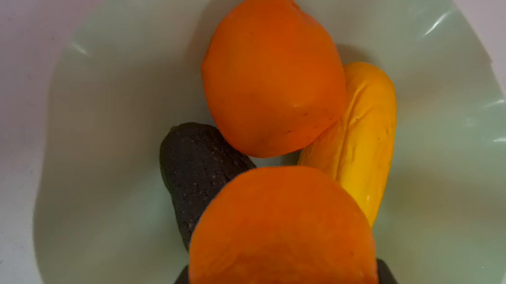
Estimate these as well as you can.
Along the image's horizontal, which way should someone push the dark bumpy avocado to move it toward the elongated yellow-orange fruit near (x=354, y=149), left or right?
right

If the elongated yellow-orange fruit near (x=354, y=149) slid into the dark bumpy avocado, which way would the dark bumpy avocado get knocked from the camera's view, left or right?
left

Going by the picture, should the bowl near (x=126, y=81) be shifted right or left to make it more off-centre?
left

